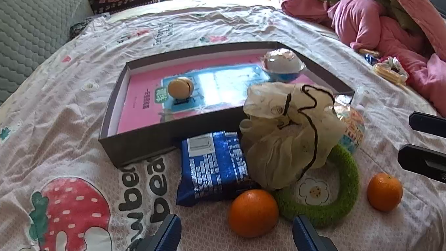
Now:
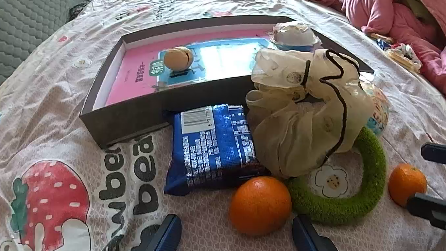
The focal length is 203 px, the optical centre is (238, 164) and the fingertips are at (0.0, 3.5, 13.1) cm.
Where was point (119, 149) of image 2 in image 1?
[134, 168]
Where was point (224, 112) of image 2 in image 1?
[222, 138]
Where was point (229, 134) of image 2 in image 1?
[226, 156]
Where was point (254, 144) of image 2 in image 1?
[246, 164]
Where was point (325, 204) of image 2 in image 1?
[307, 210]
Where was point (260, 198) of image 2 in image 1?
[252, 206]
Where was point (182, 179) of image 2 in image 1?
[190, 193]
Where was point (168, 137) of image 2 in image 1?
[176, 159]
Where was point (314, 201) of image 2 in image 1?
[296, 208]
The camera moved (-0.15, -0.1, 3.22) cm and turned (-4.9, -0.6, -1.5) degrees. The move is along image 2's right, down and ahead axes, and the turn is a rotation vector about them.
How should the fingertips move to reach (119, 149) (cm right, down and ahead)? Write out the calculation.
Same point in image 1: (134, 168)
Lens distortion: too large to triangulate
Depth by eye ≈ 14.2 cm
Right of the camera ≈ -9.6 cm
Down from the camera ≈ -1.3 cm
Offset = (right, down, depth) − fingertips = (-9.6, -1.3, 14.2) − (0.0, 3.5, 13.1) = (-9.6, -4.8, 1.1) cm
If I closed now, would that point be between the fingertips? no
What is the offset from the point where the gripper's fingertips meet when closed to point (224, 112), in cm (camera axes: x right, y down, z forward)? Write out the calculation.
Same point in image 1: (222, 138)
Lens distortion: small
With the camera's turn undone = (222, 138) rotated by (4.9, 0.6, 1.5) degrees = (225, 120)
Parallax in y = 120 − 112 = 8 px, too small to triangulate
Depth by eye ≈ 13.4 cm
Right of the camera ≈ -1.0 cm
Down from the camera ≈ -3.6 cm
Offset = (right, down, depth) − fingertips = (-1.0, -3.6, 13.4) − (0.0, 3.5, 13.1) = (-1.0, -7.1, 0.3) cm
If I closed now, would that point be between the fingertips? no
